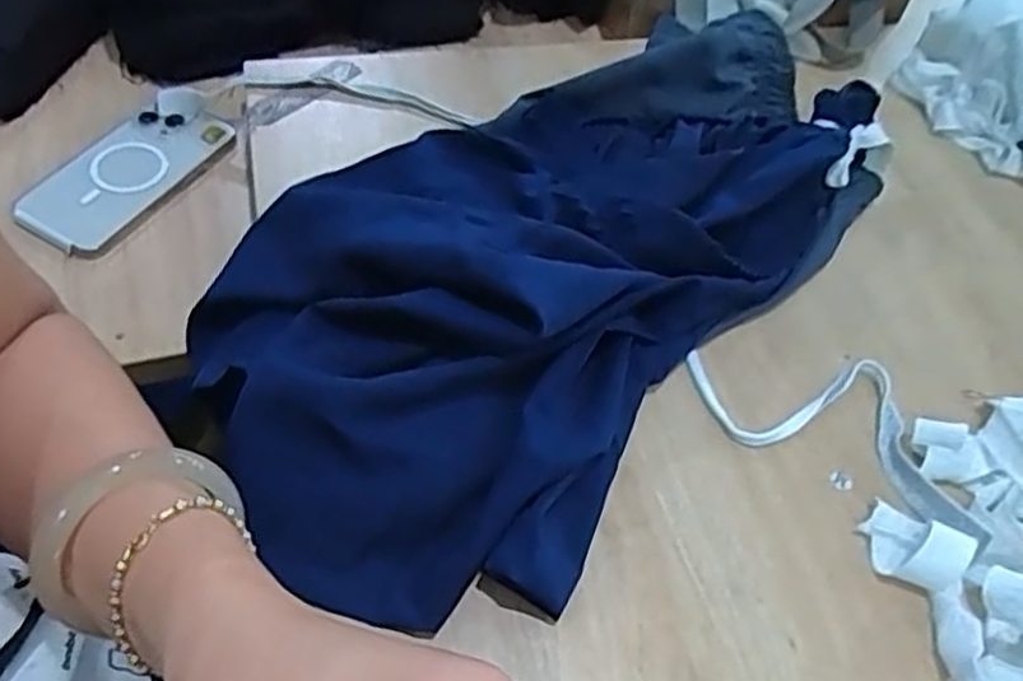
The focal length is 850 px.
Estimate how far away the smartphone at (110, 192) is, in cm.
61.7
